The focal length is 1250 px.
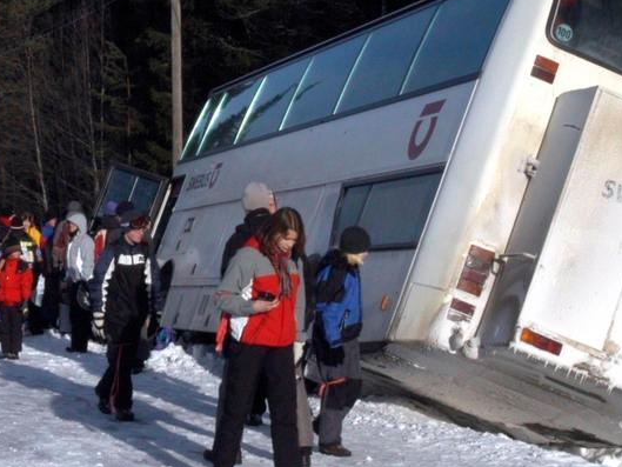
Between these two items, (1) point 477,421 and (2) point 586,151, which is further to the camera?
(1) point 477,421

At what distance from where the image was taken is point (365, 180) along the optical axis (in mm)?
12235

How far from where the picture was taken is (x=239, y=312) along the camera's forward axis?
317 inches

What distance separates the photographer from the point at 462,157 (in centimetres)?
1038

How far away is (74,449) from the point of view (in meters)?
9.59

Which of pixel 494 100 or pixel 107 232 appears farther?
pixel 107 232

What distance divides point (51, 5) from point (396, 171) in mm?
37595

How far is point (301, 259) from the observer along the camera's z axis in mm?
8639

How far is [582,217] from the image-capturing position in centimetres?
974

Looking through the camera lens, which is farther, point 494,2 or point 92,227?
point 92,227

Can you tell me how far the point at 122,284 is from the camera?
11.0 m

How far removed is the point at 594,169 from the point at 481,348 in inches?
64.2

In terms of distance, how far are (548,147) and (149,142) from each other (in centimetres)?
3074

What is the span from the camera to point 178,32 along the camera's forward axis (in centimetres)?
2509

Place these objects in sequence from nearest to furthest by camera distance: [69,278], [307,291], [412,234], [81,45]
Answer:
1. [307,291]
2. [412,234]
3. [69,278]
4. [81,45]

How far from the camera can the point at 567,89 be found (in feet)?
34.4

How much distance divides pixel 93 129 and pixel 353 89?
3085 cm

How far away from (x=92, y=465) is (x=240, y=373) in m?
1.61

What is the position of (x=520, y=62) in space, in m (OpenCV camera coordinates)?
(1.72, -1.41, 10.41)

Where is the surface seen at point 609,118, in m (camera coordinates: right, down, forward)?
(2.31, -0.90, 9.87)

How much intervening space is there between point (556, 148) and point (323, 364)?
254cm

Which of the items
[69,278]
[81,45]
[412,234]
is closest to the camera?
[412,234]

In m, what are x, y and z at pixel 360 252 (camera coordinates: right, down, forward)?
(0.37, 0.14, 9.49)
